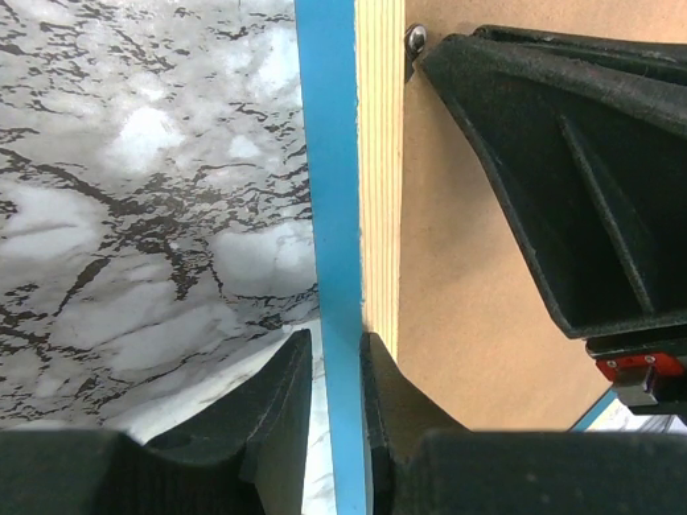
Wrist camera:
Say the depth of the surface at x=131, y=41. 9.9 cm
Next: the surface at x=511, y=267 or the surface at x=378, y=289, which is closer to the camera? the surface at x=378, y=289
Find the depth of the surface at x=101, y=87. 9.8 cm
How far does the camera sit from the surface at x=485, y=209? 18.1 cm
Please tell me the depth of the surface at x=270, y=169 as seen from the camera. 12.9 cm
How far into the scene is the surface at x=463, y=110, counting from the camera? 12.6 cm
